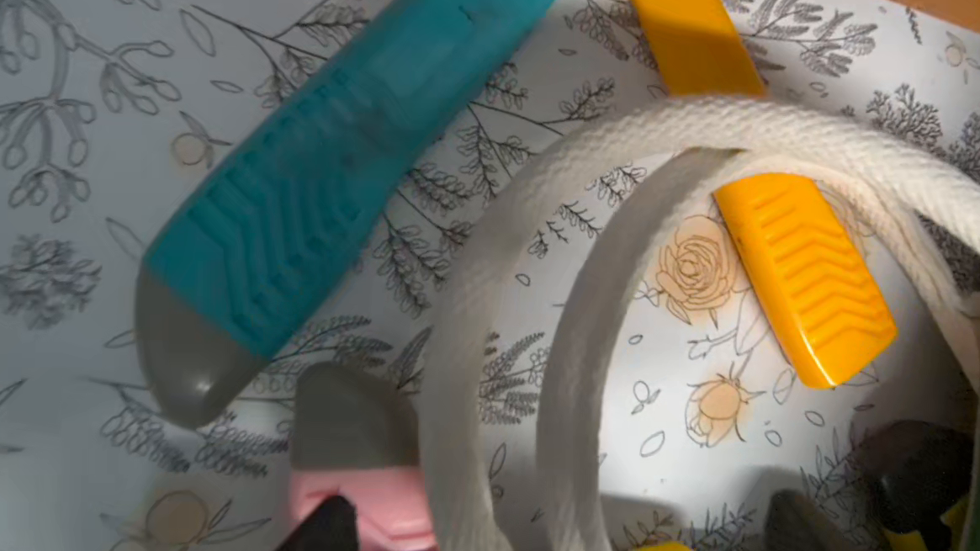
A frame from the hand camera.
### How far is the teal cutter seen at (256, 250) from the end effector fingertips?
3.1 in

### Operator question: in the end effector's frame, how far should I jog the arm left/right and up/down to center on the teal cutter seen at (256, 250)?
2.5 in to the left, 1.0 in up

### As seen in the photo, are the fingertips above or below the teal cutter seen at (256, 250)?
below

